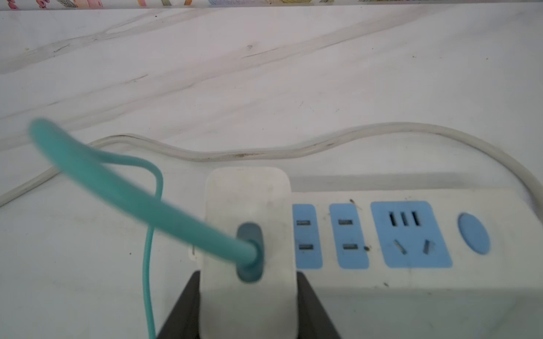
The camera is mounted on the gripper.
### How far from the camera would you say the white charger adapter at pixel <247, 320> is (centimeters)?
7.6 centimeters

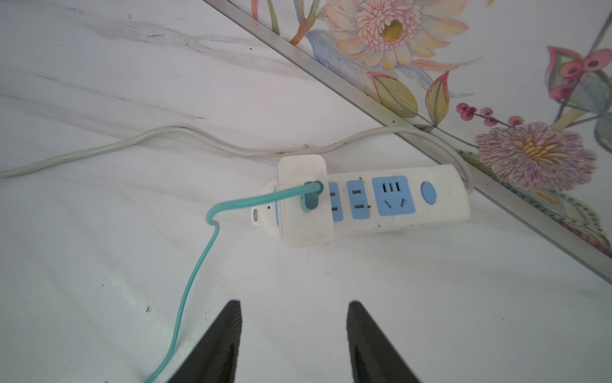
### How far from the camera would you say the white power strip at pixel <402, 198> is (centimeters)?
21.1 centimeters

